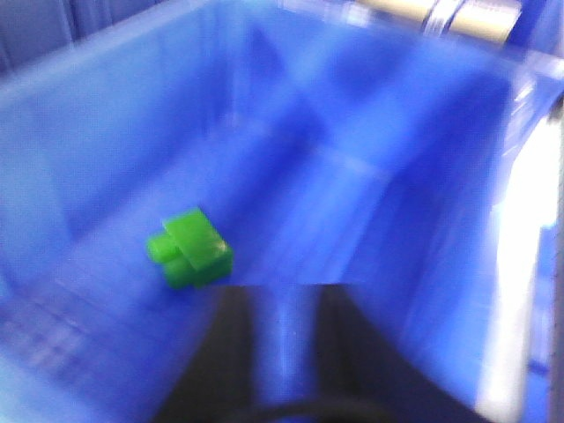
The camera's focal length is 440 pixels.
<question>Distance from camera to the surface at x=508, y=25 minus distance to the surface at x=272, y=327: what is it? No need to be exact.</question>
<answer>42 centimetres.</answer>
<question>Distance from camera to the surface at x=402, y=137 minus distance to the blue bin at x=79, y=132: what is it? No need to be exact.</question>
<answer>16 centimetres.</answer>
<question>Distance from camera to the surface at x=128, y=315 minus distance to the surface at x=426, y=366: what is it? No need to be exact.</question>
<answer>10 centimetres.</answer>
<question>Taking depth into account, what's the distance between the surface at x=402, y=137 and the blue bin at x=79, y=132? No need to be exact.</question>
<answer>35 centimetres.</answer>
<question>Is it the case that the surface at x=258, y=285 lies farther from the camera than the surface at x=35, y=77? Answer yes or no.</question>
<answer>Yes.</answer>
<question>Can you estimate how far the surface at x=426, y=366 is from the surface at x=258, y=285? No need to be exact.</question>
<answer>18 centimetres.</answer>
